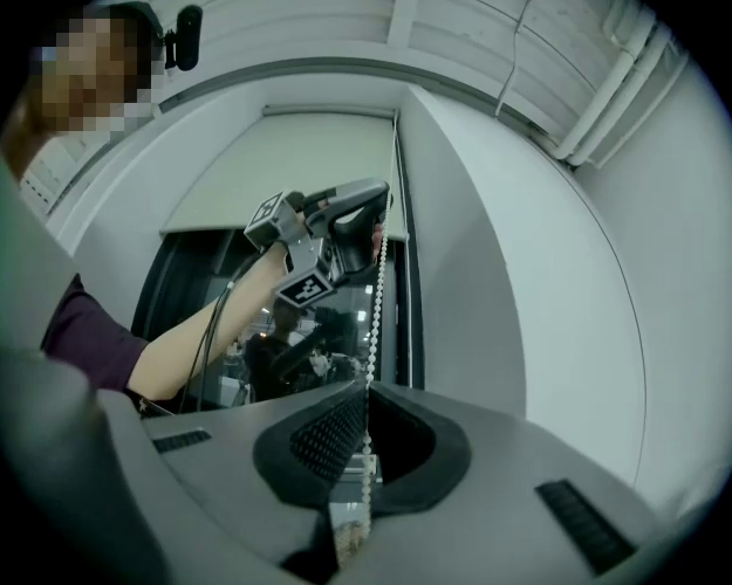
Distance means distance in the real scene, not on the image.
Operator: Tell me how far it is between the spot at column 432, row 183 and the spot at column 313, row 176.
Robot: About 14.1 inches
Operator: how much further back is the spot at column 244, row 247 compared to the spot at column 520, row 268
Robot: About 10.4 inches
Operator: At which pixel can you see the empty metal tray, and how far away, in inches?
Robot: Not in this picture
